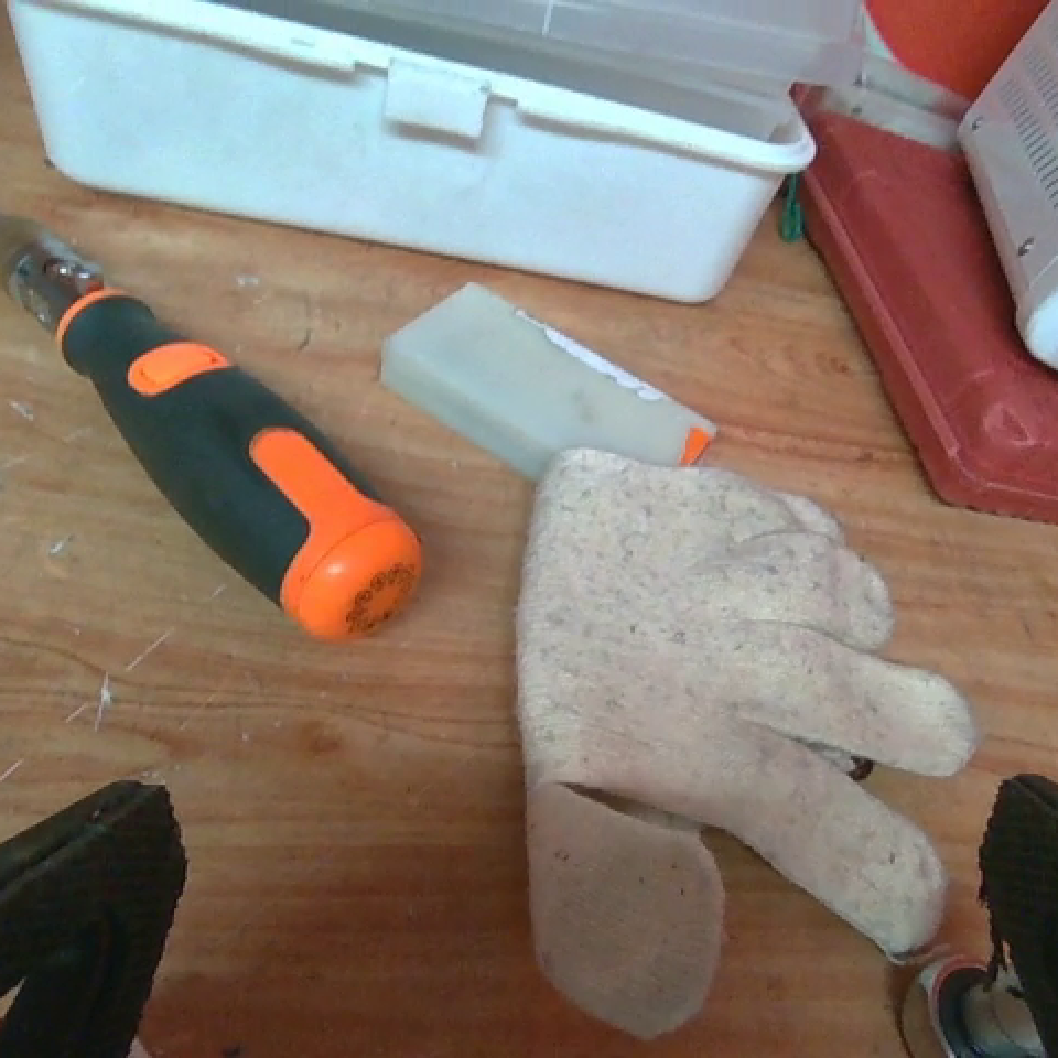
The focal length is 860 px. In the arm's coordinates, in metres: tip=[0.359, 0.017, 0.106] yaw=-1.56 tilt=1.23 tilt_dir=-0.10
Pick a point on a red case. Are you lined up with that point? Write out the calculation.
Red case: pixel (1023, 375)
Going straight down, the gripper lands at: (445, 1018)
Gap right in the image ≈ 0.172 m
Gap up in the image ≈ 0.199 m
Image right, in the arm's axes = (cos(yaw), sin(yaw)) = (cos(-1.56), sin(-1.56)) = (0.011, -1.000)
Image up, in the arm's axes = (-sin(yaw), cos(yaw)) = (1.000, 0.011)
Move = gap right · image right + gap up · image up = 0.172 · (0.011, -1.000) + 0.199 · (1.000, 0.011) = (0.201, -0.170) m
Goal = tip + move = (0.359, 0.017) + (0.201, -0.170) = (0.560, -0.153) m
Distance to move = √(0.201² + (-0.170)²) = 0.263 m
Lined up (within 0.02 m)? 0.263 ≥ 0.02, so no
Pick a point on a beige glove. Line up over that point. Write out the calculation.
Beige glove: pixel (726, 664)
Going straight down, the gripper lands at: (445, 1018)
Gap right in the image ≈ 0.057 m
Gap up in the image ≈ 0.076 m
Image right, in the arm's axes = (cos(yaw), sin(yaw)) = (cos(-1.56), sin(-1.56)) = (0.011, -1.000)
Image up, in the arm's axes = (-sin(yaw), cos(yaw)) = (1.000, 0.011)
Move = gap right · image right + gap up · image up = 0.057 · (0.011, -1.000) + 0.076 · (1.000, 0.011) = (0.077, -0.056) m
Goal = tip + move = (0.359, 0.017) + (0.077, -0.056) = (0.436, -0.039) m
Distance to move = √(0.077² + (-0.056)²) = 0.095 m
Already lined up (within 0.02 m)? 0.095 ≥ 0.02, so no
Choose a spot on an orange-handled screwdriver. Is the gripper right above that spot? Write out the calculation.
Orange-handled screwdriver: pixel (225, 466)
Going straight down, the gripper lands at: (445, 1018)
Gap right in the image ≈ -0.066 m
Gap up in the image ≈ 0.098 m
Image right, in the arm's axes = (cos(yaw), sin(yaw)) = (cos(-1.56), sin(-1.56)) = (0.011, -1.000)
Image up, in the arm's axes = (-sin(yaw), cos(yaw)) = (1.000, 0.011)
Move = gap right · image right + gap up · image up = -0.066 · (0.011, -1.000) + 0.098 · (1.000, 0.011) = (0.097, 0.067) m
Goal = tip + move = (0.359, 0.017) + (0.097, 0.067) = (0.456, 0.084) m
Distance to move = √(0.097² + 0.067²) = 0.118 m
Lined up (within 0.02 m)? 0.118 ≥ 0.02, so no
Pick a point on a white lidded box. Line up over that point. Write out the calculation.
White lidded box: pixel (404, 111)
Going straight down, the gripper lands at: (445, 1018)
Gap right in the image ≈ -0.049 m
Gap up in the image ≈ 0.236 m
Image right, in the arm's axes = (cos(yaw), sin(yaw)) = (cos(-1.56), sin(-1.56)) = (0.011, -1.000)
Image up, in the arm's axes = (-sin(yaw), cos(yaw)) = (1.000, 0.011)
Move = gap right · image right + gap up · image up = -0.049 · (0.011, -1.000) + 0.236 · (1.000, 0.011) = (0.235, 0.052) m
Goal = tip + move = (0.359, 0.017) + (0.235, 0.052) = (0.594, 0.069) m
Distance to move = √(0.235² + 0.052²) = 0.241 m
Already lined up (within 0.02 m)? 0.241 ≥ 0.02, so no
